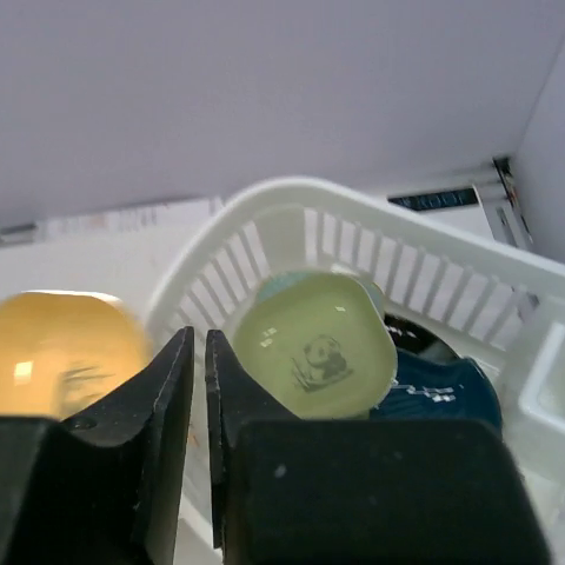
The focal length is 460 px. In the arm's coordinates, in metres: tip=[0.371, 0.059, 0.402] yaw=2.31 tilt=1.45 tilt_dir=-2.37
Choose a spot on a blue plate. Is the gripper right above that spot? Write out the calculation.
Blue plate: pixel (429, 389)
Spot straight below the gripper: (304, 502)
Offset right in the picture ≈ 0.130 m
Offset up in the picture ≈ 0.086 m
Picture right, in the arm's axes = (cos(yaw), sin(yaw)) = (cos(2.31), sin(2.31)) = (-0.674, 0.739)
Picture up, in the arm's axes = (-sin(yaw), cos(yaw)) = (-0.739, -0.674)
Move = offset right × picture right + offset up × picture up = 0.130 × (-0.674, 0.739) + 0.086 × (-0.739, -0.674) = (-0.151, 0.038) m
New position = tip + move = (0.371, 0.059) + (-0.151, 0.038) = (0.220, 0.097) m
Distance to move = √((-0.151)² + 0.038²) = 0.156 m
Lined up (within 0.02 m)? 0.156 ≥ 0.02, so no
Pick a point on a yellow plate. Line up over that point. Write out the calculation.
Yellow plate: pixel (52, 352)
Spot straight below the gripper: (304, 502)
Offset right in the picture ≈ -0.145 m
Offset up in the picture ≈ 0.066 m
Picture right, in the arm's axes = (cos(yaw), sin(yaw)) = (cos(2.31), sin(2.31)) = (-0.674, 0.739)
Picture up, in the arm's axes = (-sin(yaw), cos(yaw)) = (-0.739, -0.674)
Move = offset right × picture right + offset up × picture up = -0.145 × (-0.674, 0.739) + 0.066 × (-0.739, -0.674) = (0.049, -0.152) m
New position = tip + move = (0.371, 0.059) + (0.049, -0.152) = (0.420, -0.093) m
Distance to move = √(0.049² + (-0.152)²) = 0.160 m
Already lined up (within 0.02 m)? 0.160 ≥ 0.02, so no
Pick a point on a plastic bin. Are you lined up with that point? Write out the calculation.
Plastic bin: pixel (516, 311)
Spot straight below the gripper: (304, 502)
Offset right in the picture ≈ 0.216 m
Offset up in the picture ≈ 0.145 m
Picture right, in the arm's axes = (cos(yaw), sin(yaw)) = (cos(2.31), sin(2.31)) = (-0.674, 0.739)
Picture up, in the arm's axes = (-sin(yaw), cos(yaw)) = (-0.739, -0.674)
Move = offset right × picture right + offset up × picture up = 0.216 × (-0.674, 0.739) + 0.145 × (-0.739, -0.674) = (-0.253, 0.062) m
New position = tip + move = (0.371, 0.059) + (-0.253, 0.062) = (0.118, 0.121) m
Distance to move = √((-0.253)² + 0.062²) = 0.260 m
Lined up (within 0.02 m)? 0.260 ≥ 0.02, so no
